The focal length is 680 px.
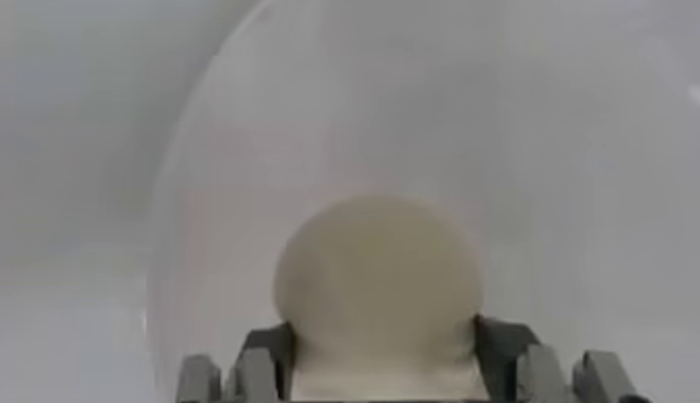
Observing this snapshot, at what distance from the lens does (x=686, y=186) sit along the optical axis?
308 millimetres

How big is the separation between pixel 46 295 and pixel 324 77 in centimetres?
14.5

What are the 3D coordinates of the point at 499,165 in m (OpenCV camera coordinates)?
(0.065, -0.016, 0.297)

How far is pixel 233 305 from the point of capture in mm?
284

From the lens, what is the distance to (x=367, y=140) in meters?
0.29

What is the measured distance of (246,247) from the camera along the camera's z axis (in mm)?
282

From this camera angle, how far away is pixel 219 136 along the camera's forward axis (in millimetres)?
272

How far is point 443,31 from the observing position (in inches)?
11.16

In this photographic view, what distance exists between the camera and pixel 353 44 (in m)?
0.28

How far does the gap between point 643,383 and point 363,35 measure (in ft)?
0.67

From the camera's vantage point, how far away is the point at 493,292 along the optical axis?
302 millimetres

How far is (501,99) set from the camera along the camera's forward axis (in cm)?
29.4

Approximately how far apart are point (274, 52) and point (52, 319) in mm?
143

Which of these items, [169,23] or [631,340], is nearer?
[169,23]

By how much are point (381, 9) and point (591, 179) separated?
0.398ft

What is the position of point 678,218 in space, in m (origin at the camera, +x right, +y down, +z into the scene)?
(0.151, 0.008, 0.310)

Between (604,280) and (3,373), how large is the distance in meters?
0.26

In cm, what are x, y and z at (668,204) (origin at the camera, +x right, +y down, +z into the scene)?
(14.6, 0.1, 30.8)

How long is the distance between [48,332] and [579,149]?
0.789 ft

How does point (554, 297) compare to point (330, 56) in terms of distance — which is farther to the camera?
point (554, 297)

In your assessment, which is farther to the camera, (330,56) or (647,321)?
(647,321)
